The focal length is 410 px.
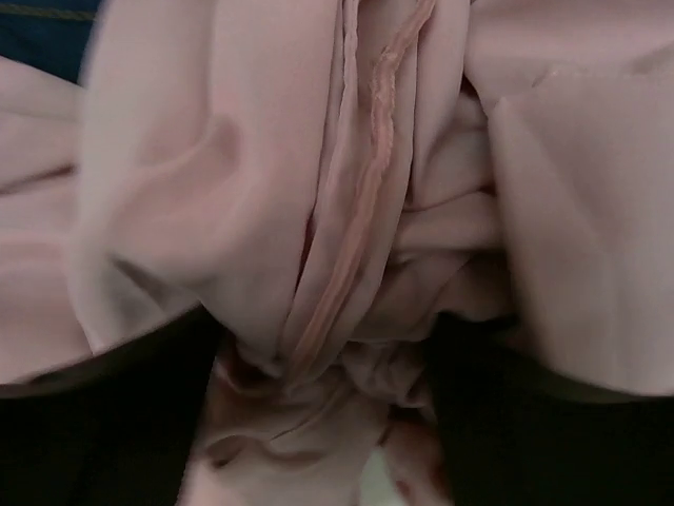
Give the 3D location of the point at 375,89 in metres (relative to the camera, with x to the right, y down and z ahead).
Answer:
(0.009, -0.040, 0.098)

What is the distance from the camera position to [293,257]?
0.104 m

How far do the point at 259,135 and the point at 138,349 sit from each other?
0.058 metres

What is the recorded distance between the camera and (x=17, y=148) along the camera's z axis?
0.163 m

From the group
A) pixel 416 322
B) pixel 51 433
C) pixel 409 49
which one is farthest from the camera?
pixel 416 322

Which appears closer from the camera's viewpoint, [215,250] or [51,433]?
[51,433]

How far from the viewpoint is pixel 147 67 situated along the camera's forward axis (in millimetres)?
116

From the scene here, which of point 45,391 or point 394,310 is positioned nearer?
point 45,391

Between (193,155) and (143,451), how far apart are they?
0.233ft

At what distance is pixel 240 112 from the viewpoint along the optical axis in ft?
0.335

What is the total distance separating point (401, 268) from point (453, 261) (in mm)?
15

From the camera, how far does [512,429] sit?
0.234 ft

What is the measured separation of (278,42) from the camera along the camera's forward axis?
98 millimetres

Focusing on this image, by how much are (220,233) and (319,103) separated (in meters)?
0.039

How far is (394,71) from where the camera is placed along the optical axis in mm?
98

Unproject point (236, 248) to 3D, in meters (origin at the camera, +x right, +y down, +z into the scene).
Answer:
(-0.024, -0.003, 0.100)

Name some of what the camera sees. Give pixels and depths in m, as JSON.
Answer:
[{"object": "pink folds", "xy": [347, 210], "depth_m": 0.101}]

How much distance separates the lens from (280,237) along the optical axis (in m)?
0.102
